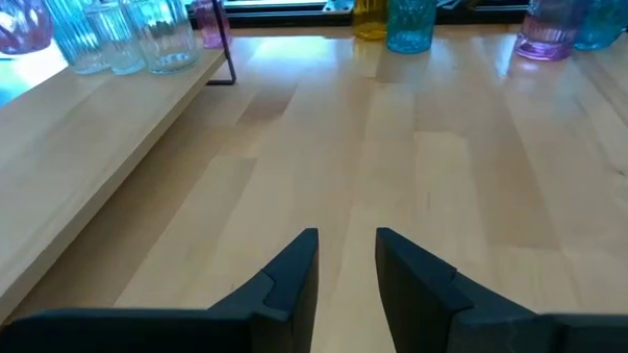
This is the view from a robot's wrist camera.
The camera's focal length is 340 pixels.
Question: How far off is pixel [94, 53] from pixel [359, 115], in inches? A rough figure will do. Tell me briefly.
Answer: The straight-line distance between pixel [359, 115] and pixel [94, 53] is 12 inches.

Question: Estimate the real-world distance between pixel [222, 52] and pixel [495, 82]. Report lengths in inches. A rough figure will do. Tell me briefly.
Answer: Going straight from pixel [222, 52] to pixel [495, 82] covers 13 inches.

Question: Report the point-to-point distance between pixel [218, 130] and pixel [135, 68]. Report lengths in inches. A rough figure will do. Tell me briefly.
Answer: The direct distance between pixel [218, 130] and pixel [135, 68] works out to 5 inches.

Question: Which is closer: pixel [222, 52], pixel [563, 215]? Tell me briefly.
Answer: Between pixel [222, 52] and pixel [563, 215], the one closer to the camera is pixel [563, 215].

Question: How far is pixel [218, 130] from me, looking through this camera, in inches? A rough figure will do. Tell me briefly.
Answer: Pixel [218, 130] lies at roughly 14 inches from the camera.

